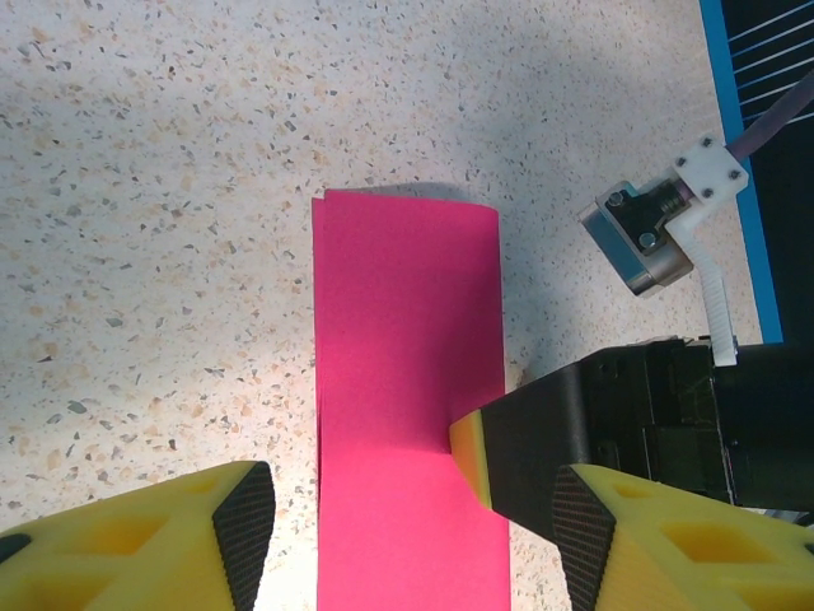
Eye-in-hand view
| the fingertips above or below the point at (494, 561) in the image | Above. |
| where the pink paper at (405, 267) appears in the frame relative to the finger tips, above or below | Above. |
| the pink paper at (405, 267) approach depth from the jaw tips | 0.135m. |
